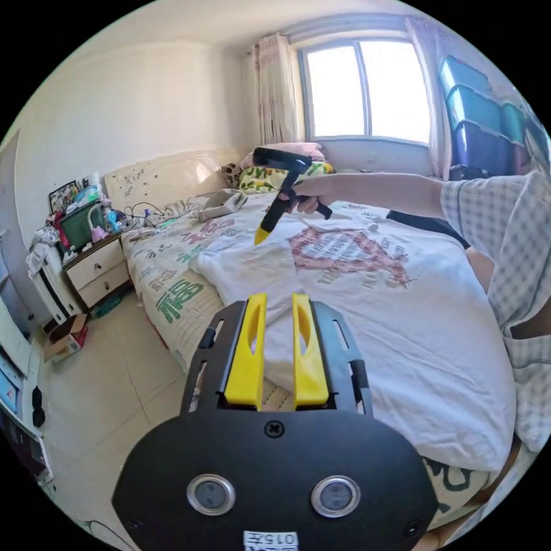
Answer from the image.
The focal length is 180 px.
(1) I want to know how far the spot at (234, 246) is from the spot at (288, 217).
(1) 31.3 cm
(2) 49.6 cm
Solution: 1
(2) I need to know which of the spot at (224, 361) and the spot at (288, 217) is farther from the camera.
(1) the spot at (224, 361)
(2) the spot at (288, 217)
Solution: 2
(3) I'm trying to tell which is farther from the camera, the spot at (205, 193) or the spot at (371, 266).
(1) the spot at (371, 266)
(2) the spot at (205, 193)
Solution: 2
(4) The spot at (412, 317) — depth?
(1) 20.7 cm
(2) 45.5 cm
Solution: 1
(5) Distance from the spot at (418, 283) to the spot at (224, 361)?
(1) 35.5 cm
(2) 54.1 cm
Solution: 1
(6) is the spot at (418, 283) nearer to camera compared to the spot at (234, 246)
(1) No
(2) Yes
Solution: 2
